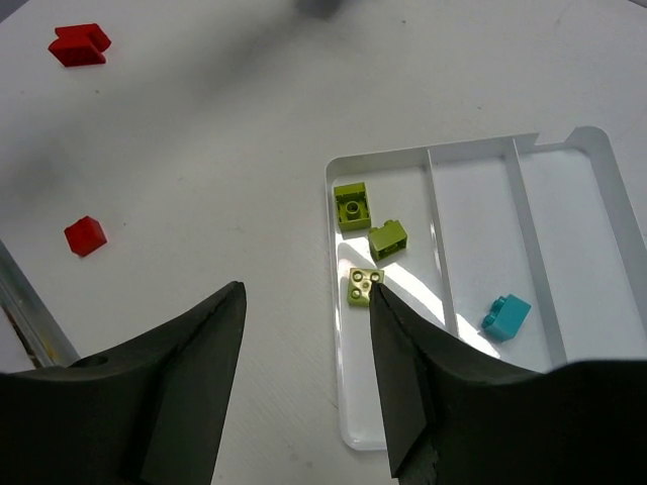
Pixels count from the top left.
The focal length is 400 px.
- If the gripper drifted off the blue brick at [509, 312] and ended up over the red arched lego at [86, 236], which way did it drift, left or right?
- Left
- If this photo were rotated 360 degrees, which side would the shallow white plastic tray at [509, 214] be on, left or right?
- Right
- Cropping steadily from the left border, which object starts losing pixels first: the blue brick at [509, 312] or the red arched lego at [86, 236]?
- The red arched lego
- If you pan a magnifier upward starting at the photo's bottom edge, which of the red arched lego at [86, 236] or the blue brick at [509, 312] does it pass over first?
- The blue brick
